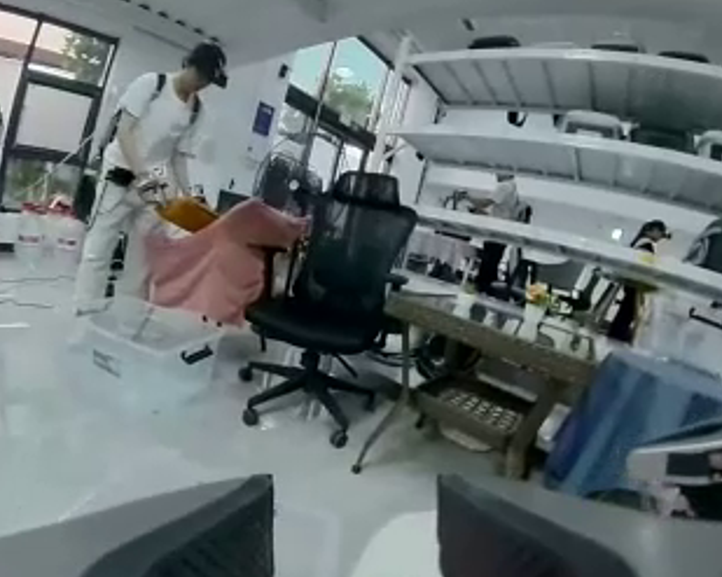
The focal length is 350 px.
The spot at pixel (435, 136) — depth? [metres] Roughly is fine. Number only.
1.78
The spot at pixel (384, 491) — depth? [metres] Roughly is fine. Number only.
1.11
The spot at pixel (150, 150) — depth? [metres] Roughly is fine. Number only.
1.59
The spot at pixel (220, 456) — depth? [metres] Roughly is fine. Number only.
1.09
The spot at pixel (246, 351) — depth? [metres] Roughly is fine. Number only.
2.06
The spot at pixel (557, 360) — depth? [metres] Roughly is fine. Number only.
0.80
